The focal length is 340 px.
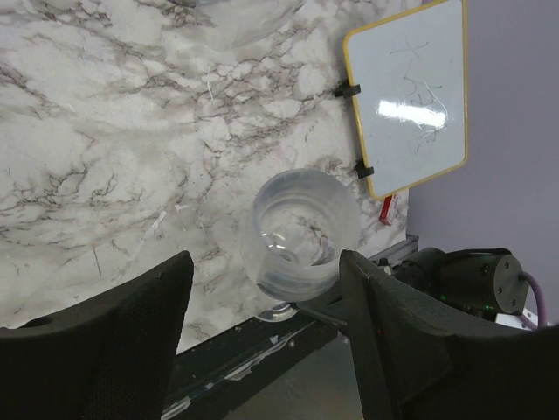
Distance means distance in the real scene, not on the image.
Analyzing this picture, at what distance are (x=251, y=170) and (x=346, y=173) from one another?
0.228 metres

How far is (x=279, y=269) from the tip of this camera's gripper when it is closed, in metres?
0.042

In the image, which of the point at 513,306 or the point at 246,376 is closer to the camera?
the point at 513,306

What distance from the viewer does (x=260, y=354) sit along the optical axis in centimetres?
51.1

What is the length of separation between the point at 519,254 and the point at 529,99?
323 mm

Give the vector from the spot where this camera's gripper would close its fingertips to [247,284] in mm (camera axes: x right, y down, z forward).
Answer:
(-41, 78, 323)

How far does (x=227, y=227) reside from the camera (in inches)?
17.02

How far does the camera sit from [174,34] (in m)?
0.344

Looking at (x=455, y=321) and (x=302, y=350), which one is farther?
(x=302, y=350)

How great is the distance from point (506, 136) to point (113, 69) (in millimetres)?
748

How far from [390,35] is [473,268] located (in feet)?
1.233

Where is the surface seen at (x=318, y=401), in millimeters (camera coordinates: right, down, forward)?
(68, 356, 650)

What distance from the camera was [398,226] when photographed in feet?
2.674

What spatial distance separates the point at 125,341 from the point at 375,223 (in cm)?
68.2

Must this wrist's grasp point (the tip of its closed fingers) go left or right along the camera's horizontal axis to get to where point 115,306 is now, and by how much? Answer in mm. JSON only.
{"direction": "left", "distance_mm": 34}

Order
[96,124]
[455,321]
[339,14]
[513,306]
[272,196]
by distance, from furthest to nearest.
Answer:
[339,14] > [513,306] > [96,124] > [272,196] > [455,321]

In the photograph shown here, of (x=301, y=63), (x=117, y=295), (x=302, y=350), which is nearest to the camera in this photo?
(x=117, y=295)

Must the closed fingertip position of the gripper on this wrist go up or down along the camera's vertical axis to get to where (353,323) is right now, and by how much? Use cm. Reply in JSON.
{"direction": "down", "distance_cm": 2.1}

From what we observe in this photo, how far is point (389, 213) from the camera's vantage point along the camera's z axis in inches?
29.21

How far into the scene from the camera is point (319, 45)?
0.509 meters

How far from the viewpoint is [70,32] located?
0.916 feet

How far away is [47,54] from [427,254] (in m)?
0.424

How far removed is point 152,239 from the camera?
359mm

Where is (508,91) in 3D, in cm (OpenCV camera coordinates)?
(46.7, -25.4, 70.0)

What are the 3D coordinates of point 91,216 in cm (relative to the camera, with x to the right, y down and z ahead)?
(-17.6, 0.2, 31.2)

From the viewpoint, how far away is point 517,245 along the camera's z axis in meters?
0.738

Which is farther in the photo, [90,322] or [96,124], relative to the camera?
[96,124]
